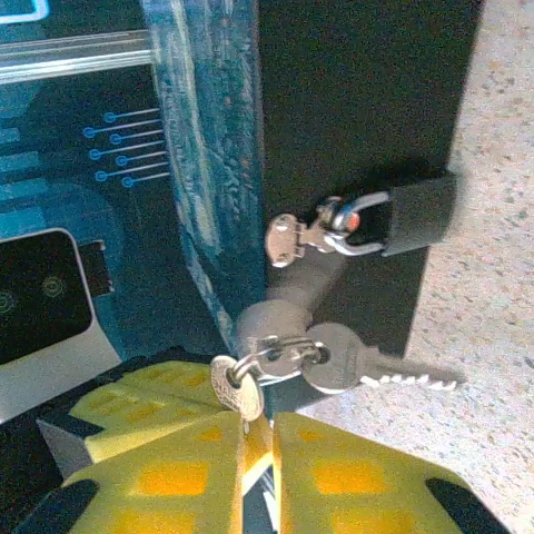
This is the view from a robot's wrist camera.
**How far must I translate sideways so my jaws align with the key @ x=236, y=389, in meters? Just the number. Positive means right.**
-0.005

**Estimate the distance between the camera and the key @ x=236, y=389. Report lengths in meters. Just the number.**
0.112

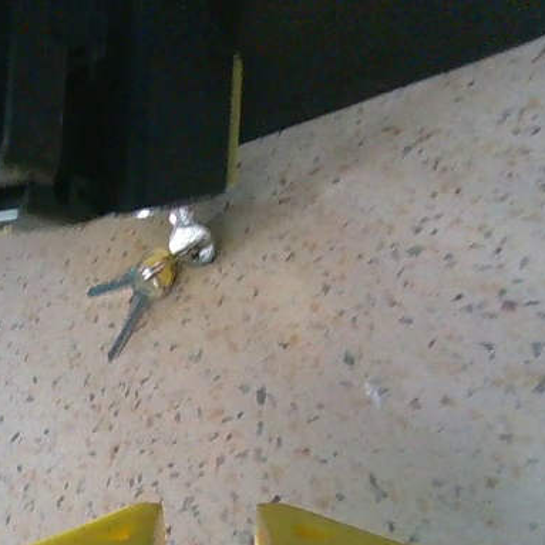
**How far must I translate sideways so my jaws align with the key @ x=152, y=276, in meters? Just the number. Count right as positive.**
-0.019

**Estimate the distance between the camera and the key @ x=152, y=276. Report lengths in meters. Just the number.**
0.195

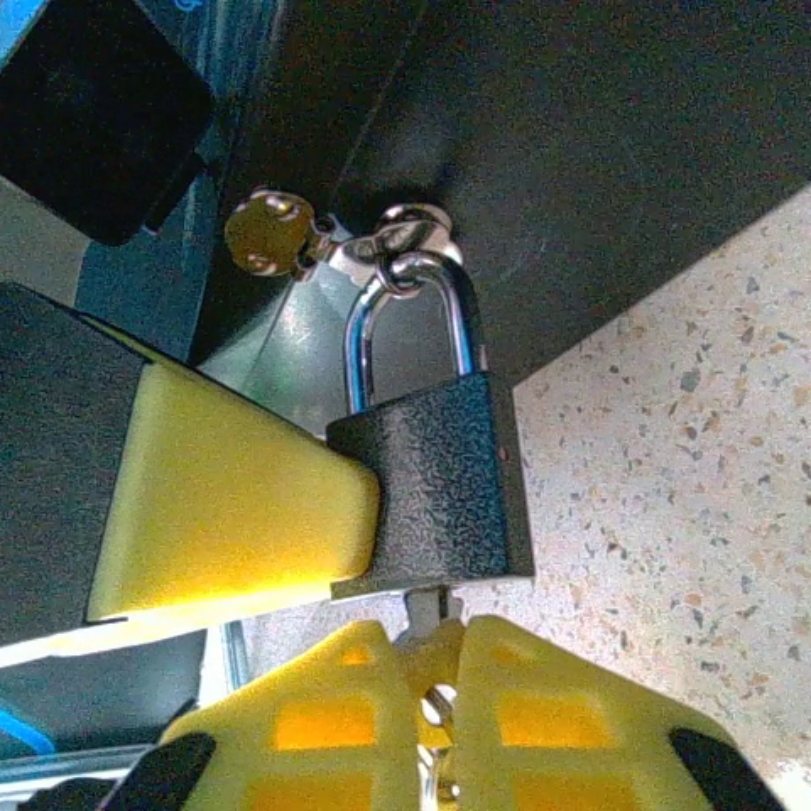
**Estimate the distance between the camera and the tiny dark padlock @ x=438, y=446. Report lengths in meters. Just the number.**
0.094

